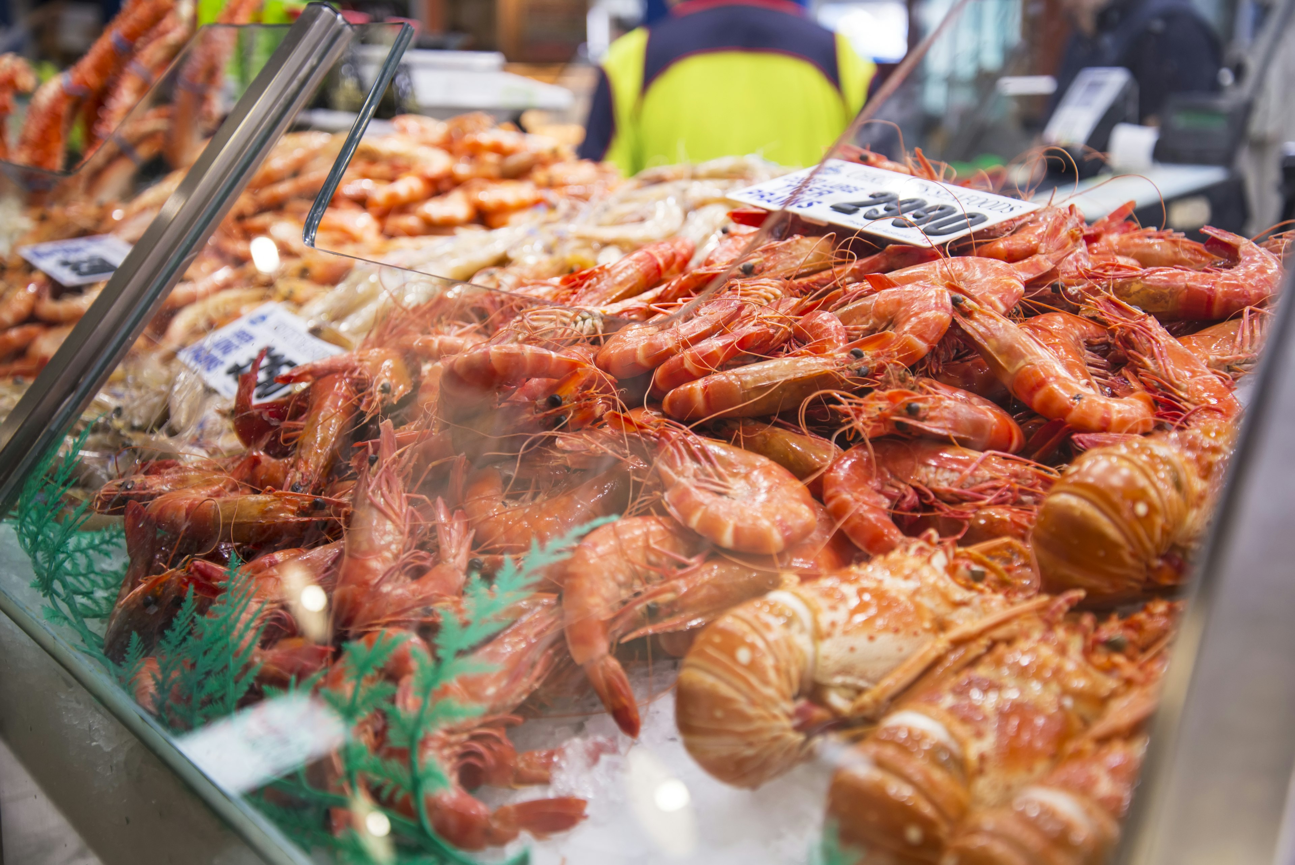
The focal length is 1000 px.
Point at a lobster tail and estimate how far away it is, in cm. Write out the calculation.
Pixel: (747, 690)
Edge pixels: (724, 781), (773, 592)
Apparent size = √((773 − 724)² + (781 − 592)²) = 195 px
True size ≈ 7.7 cm
Distance = focal length × true size / apparent size = 1000 × 7.7 / 195 = 39.5 cm
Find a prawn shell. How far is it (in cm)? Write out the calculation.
Pixel: (755, 388)
Edge pixels: (662, 409), (846, 372)
Apparent size = √((846 − 662)² + (409 − 372)²) = 188 px
True size ≈ 9.8 cm
Distance = focal length × true size / apparent size = 1000 × 9.8 / 188 = 52.1 cm
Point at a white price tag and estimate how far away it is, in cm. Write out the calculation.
Pixel: (886, 204)
Edge pixels: (730, 193), (1036, 209)
Apparent size = √((1036 − 730)² + (209 − 193)²) = 306 px
True size ≈ 18.1 cm
Distance = focal length × true size / apparent size = 1000 × 18.1 / 306 = 59.2 cm
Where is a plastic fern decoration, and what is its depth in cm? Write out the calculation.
Pixel: (67, 547)
Edge pixels: (47, 457), (93, 654)
Apparent size = √((93 − 47)² + (654 − 457)²) = 202 px
True size ≈ 11.7 cm
Distance = focal length × true size / apparent size = 1000 × 11.7 / 202 = 57.9 cm
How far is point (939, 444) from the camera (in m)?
0.500
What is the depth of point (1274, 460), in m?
0.290
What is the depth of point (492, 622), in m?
0.427
